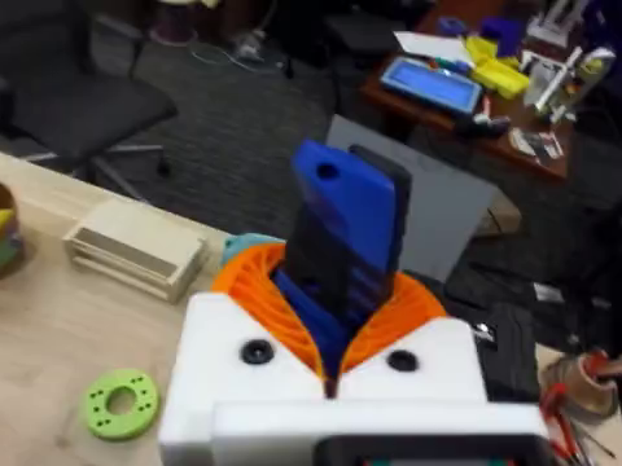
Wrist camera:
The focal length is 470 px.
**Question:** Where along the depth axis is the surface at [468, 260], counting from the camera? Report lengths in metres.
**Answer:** about 2.27 m

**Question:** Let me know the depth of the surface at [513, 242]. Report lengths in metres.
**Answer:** about 2.44 m

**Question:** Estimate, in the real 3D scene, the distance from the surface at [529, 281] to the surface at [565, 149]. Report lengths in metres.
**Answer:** about 0.94 m

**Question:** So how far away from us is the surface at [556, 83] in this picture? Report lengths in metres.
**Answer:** about 1.55 m

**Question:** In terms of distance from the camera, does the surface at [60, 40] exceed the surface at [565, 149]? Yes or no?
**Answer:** yes

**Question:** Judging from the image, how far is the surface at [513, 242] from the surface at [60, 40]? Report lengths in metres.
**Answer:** about 2.23 m

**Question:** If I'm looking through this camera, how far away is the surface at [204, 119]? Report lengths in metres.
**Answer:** about 2.56 m

